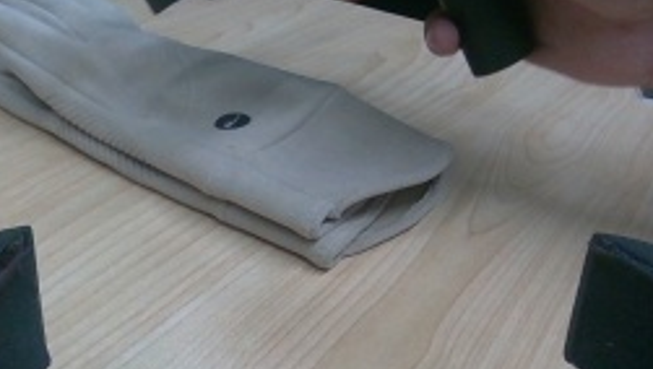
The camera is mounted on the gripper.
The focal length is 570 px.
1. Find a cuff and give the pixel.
(x=378, y=198)
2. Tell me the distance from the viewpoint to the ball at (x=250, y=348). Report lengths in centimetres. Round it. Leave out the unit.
not in this picture
